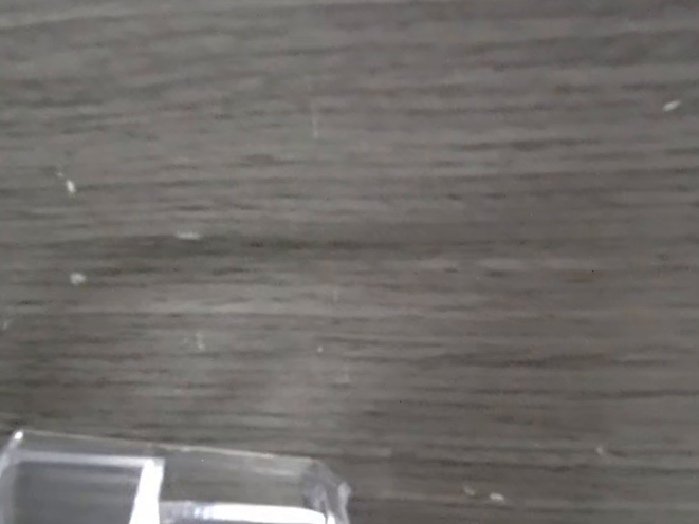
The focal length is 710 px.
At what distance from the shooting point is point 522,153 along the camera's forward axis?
0.104 meters

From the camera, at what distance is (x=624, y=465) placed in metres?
0.106

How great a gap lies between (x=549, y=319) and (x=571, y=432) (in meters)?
0.017

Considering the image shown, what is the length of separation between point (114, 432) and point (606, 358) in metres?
0.084

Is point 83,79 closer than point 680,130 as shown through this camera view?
No

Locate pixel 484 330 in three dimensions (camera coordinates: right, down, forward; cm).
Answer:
(2.1, 1.0, 10.9)

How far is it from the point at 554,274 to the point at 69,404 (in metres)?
0.086

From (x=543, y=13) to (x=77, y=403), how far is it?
0.097 metres

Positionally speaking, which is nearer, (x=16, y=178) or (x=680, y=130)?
(x=680, y=130)

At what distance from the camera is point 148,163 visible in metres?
0.119

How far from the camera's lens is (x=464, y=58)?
0.105 metres

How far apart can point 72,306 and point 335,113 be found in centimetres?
5.5

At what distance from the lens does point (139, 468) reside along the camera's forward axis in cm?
12.5

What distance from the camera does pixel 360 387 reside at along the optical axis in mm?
115

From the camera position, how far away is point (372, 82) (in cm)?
10.8

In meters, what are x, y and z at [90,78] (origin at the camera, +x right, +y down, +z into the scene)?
(-0.041, -0.027, 0.120)

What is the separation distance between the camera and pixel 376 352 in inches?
4.46

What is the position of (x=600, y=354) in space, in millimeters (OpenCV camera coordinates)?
(38, 13, 105)

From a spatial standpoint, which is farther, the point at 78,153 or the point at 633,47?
the point at 78,153

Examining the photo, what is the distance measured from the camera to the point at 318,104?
11.1 cm
